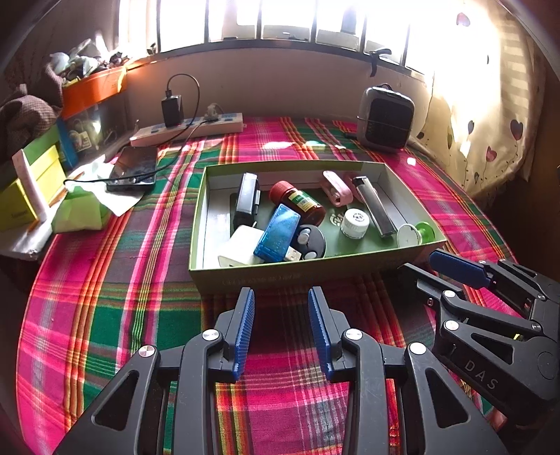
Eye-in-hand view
Does moving the grey lighter rightward, as the camera sees it, eat into the gap between it and the white adapter? -> no
If this image were projected onto a see-through screen, is the grey lighter on the right or left for viewers behind the screen? -> left
To correct an aim that landed on the white adapter when the white jar was the target, which way in the image should it move, left or right? -> right
